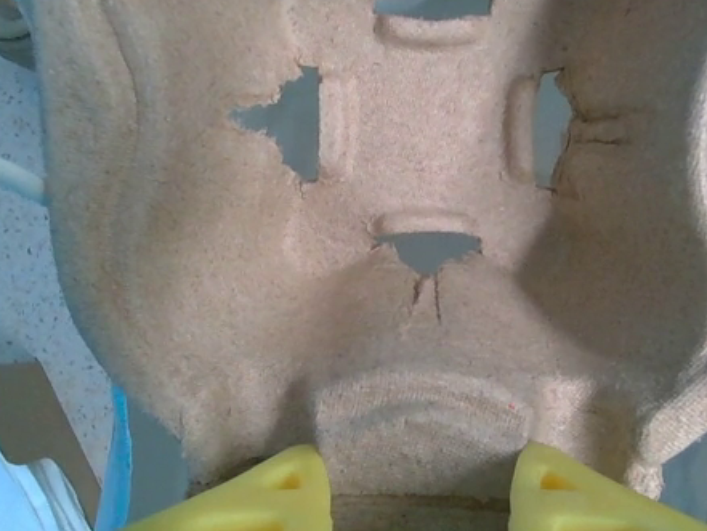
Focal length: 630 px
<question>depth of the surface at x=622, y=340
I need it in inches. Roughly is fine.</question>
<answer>around 4 inches</answer>
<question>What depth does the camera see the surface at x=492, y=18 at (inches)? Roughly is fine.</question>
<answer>around 4 inches</answer>
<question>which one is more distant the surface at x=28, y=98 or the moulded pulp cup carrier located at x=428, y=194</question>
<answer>the surface at x=28, y=98</answer>
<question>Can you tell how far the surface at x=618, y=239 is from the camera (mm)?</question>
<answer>around 93 millimetres</answer>
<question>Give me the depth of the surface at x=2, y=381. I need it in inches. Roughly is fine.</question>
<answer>around 15 inches</answer>
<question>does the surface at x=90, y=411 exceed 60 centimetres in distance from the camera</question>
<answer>no</answer>
